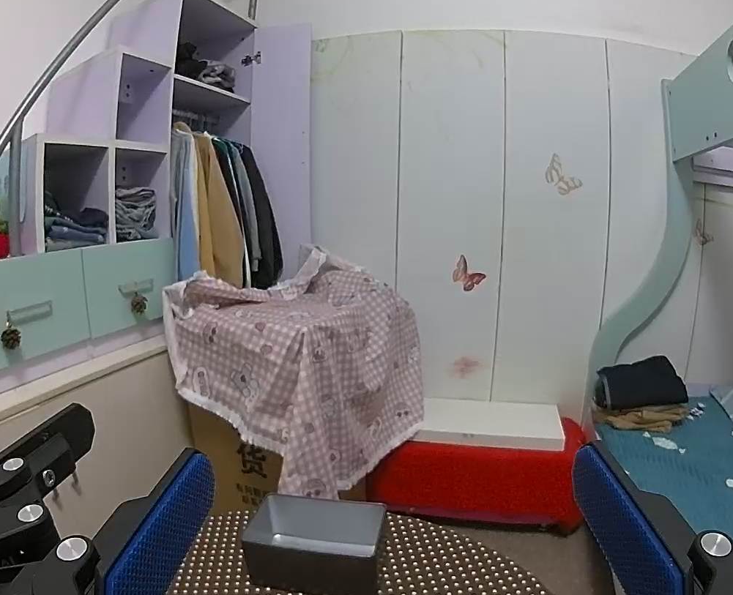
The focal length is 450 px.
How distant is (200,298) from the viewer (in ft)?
4.186

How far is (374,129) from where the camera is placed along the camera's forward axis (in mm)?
1696

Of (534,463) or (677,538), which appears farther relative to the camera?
(534,463)

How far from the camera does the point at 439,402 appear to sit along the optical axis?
172.8 cm

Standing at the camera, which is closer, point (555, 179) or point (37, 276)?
point (37, 276)

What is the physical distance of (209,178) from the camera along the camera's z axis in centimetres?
141.0

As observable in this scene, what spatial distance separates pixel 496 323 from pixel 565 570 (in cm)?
94.5

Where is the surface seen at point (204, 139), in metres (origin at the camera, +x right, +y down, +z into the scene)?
(-0.551, -0.543, 1.412)

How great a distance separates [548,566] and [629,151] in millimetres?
1496

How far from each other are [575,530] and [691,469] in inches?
21.98

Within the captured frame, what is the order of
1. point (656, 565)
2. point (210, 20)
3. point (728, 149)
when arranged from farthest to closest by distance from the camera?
point (210, 20), point (728, 149), point (656, 565)

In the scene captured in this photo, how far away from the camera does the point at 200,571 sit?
43.1 cm

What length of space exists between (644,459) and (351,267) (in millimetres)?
1228

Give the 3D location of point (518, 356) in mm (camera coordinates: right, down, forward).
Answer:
(584, 221, 1665)

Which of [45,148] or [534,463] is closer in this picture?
[45,148]

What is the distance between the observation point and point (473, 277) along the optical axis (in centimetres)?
167.5

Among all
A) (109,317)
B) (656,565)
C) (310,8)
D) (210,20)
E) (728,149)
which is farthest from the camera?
(310,8)

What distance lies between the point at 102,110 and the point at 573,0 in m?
1.713

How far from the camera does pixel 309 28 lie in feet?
5.391

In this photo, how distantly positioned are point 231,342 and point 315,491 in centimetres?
43.5

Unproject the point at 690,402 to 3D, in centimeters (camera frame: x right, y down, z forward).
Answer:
(124.0, 38.2, 138.2)

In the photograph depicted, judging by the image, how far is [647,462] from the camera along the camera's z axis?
1.064m

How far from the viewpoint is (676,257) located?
1383 millimetres
